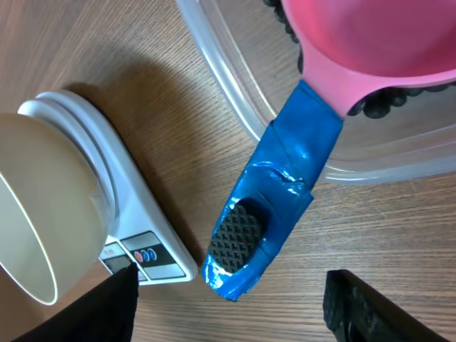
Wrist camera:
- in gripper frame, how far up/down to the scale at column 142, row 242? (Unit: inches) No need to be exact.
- Go 4 inches down.
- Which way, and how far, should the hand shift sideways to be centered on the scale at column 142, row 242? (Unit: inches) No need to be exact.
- My estimate is 4 inches left.
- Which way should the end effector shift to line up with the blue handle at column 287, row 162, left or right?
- Right.
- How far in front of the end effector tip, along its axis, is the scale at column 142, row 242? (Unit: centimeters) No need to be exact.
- Approx. 16 centimeters.
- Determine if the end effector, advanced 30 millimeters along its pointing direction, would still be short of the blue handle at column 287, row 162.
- nope
